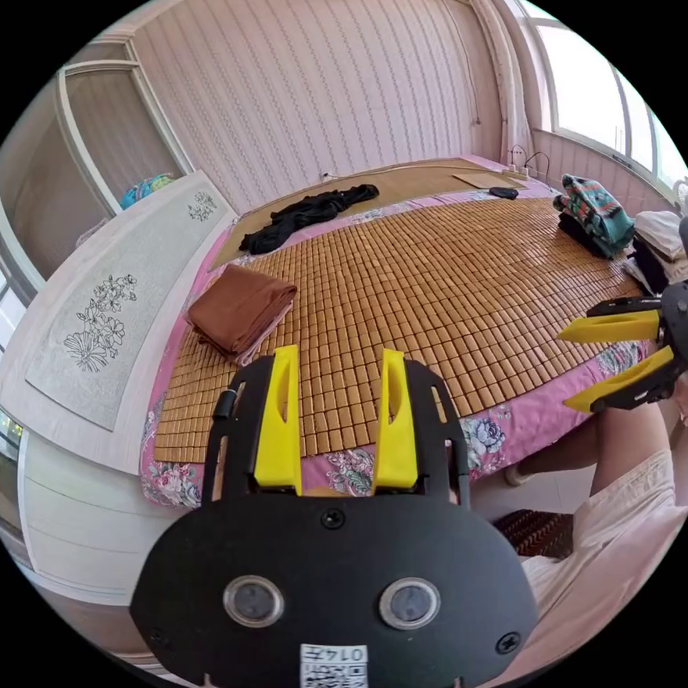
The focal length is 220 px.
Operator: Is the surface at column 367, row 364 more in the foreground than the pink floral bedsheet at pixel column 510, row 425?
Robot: No.
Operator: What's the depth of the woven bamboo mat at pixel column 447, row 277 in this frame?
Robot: Approximately 0.534 m.
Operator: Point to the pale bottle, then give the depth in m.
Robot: No pale bottle in view.
